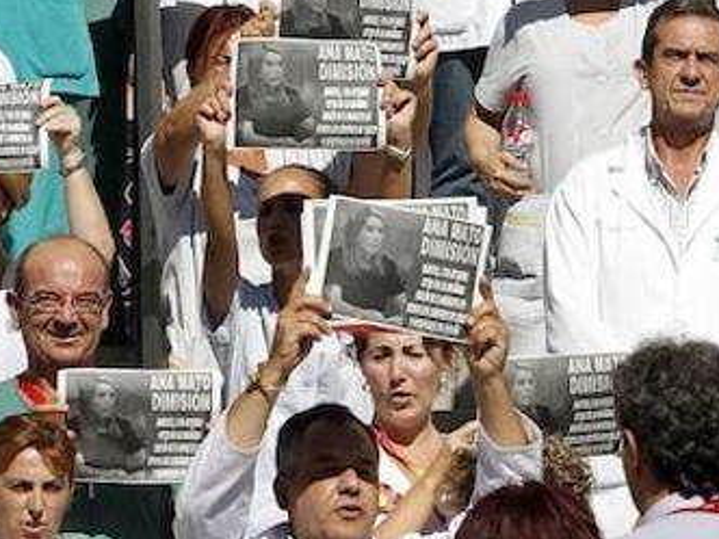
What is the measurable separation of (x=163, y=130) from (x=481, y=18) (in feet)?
5.80

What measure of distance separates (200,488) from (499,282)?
274 centimetres

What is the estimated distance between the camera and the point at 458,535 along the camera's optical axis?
9.05 m

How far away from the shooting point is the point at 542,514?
8980mm

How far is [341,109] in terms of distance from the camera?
11.5 metres

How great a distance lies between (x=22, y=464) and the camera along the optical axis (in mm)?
10580

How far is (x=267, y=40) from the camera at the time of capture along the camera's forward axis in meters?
11.5

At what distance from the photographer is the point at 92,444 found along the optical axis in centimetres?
1084

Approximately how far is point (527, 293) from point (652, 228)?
1083 millimetres

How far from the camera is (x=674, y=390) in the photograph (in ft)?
27.4

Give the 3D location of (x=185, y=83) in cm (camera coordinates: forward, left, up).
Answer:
(1344, 53, 56)

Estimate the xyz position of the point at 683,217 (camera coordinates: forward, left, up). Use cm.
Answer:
(1157, -84, 13)

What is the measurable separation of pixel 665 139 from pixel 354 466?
210 centimetres

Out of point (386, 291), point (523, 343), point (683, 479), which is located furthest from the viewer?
point (523, 343)

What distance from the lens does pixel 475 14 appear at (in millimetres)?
13754

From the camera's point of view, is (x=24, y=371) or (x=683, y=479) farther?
(x=24, y=371)

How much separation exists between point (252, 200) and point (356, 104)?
0.96 m

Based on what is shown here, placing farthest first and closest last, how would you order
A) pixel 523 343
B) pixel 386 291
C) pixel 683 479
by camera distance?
pixel 523 343 → pixel 386 291 → pixel 683 479

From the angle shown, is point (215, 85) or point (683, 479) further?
point (215, 85)

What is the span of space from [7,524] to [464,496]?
3.58 feet

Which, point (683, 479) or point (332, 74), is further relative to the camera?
point (332, 74)

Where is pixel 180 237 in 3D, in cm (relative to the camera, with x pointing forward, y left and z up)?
(1253, 50, 9)

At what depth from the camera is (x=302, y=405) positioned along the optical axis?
461 inches
